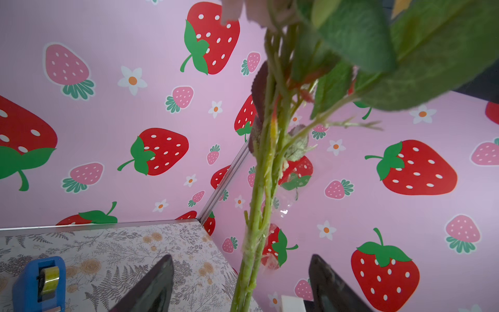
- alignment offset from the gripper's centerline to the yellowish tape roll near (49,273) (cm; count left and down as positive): (35.7, 22.7)
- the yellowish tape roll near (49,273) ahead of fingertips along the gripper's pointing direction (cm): 13.6
